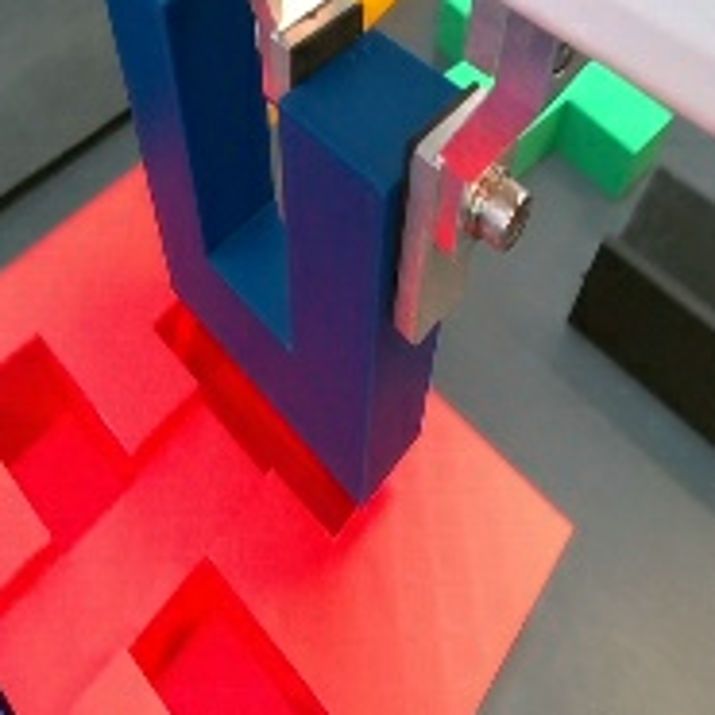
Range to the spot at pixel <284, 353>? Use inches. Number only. 7.1
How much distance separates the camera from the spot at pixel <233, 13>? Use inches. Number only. 6.3
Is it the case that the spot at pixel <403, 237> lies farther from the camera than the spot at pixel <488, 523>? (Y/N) N
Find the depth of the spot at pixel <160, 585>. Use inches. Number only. 8.3
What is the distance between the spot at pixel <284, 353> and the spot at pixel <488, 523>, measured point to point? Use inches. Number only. 3.7
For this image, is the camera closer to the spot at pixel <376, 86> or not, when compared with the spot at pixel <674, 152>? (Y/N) Y
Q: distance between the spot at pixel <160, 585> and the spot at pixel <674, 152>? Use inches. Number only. 15.5
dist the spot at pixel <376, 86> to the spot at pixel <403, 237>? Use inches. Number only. 1.0
